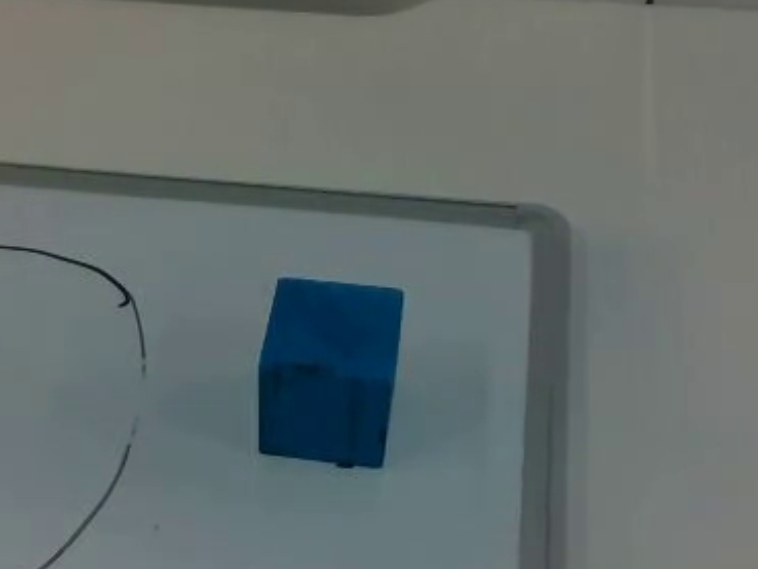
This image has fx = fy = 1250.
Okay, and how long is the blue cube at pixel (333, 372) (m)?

About 0.069 meters.

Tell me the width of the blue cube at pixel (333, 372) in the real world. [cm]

About 4.9 centimeters.

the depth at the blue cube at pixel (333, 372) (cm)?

About 45.2 centimeters.

